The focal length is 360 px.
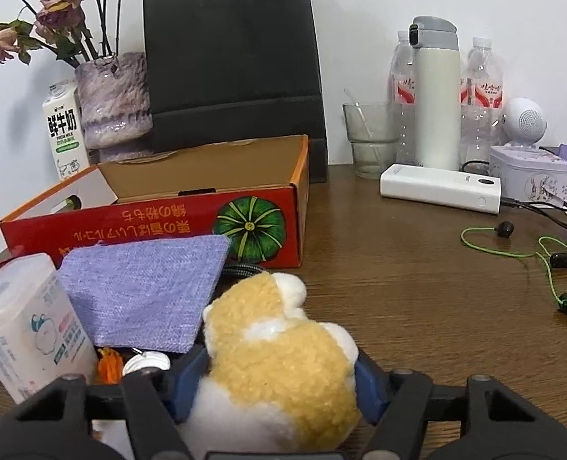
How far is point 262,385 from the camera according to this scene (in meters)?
0.107

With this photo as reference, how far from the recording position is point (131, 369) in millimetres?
189

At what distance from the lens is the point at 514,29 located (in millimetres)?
469

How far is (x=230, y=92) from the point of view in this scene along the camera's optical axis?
49.1 cm

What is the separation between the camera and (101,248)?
0.267 meters

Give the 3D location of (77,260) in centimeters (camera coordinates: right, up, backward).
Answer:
(-16.7, -2.1, -25.8)

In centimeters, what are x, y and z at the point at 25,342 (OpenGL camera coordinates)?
(-12.8, -5.2, -13.8)

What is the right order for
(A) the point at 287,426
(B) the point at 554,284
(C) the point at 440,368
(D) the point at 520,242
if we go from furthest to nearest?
(D) the point at 520,242 > (B) the point at 554,284 > (C) the point at 440,368 > (A) the point at 287,426

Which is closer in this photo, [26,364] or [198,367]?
[198,367]

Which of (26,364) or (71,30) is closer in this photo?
(26,364)

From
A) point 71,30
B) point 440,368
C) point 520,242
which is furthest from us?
point 71,30

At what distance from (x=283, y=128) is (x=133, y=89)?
0.253 metres

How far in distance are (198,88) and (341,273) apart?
363 mm

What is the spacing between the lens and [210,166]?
0.501 m

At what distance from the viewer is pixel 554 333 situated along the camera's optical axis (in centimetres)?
18.6

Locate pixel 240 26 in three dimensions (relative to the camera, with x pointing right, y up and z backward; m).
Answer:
(-0.059, 0.293, -0.452)

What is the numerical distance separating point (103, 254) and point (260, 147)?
0.921ft

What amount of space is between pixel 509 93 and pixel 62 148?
0.810 metres

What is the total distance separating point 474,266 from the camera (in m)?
0.276

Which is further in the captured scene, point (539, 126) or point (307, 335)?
point (539, 126)

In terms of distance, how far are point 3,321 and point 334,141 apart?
563mm

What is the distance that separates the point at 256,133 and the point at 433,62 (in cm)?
26.6

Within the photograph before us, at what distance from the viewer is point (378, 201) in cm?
42.8
